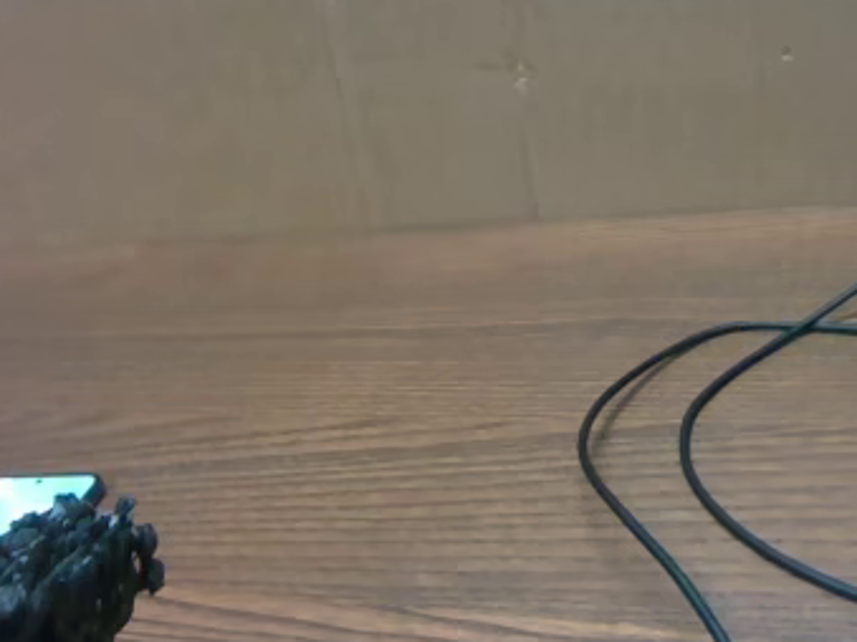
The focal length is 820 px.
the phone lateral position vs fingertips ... Left 10.7 inches.
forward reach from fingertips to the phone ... 10.0 inches.
